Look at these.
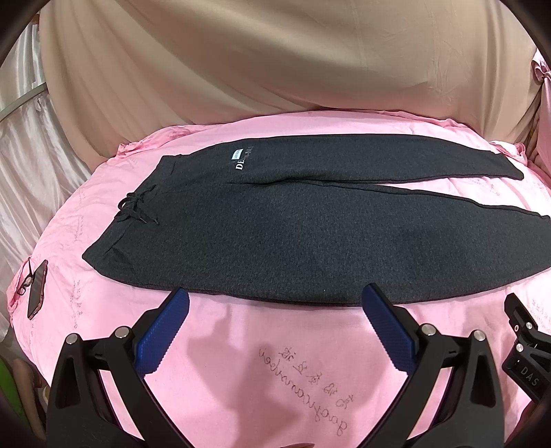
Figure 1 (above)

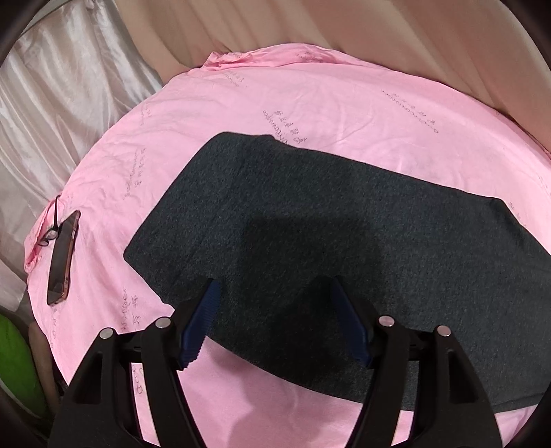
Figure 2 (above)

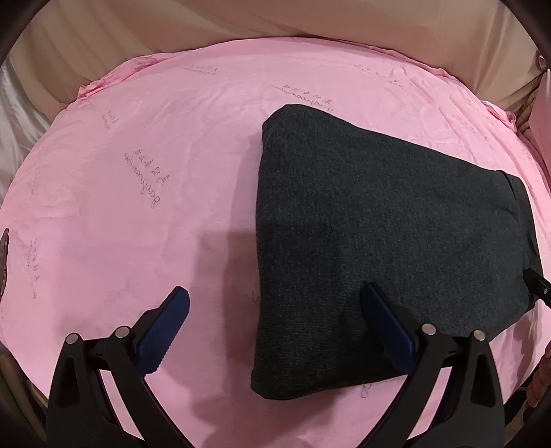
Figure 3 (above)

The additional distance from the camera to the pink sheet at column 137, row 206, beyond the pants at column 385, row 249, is 5 cm.
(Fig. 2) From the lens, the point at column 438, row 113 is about 23 cm away.
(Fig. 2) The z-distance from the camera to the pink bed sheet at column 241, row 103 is 30 cm.
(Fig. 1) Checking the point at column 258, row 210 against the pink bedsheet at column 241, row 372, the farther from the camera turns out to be the point at column 258, row 210.
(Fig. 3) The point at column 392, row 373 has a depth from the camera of 8 cm.
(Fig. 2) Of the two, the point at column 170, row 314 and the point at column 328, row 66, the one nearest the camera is the point at column 170, row 314.
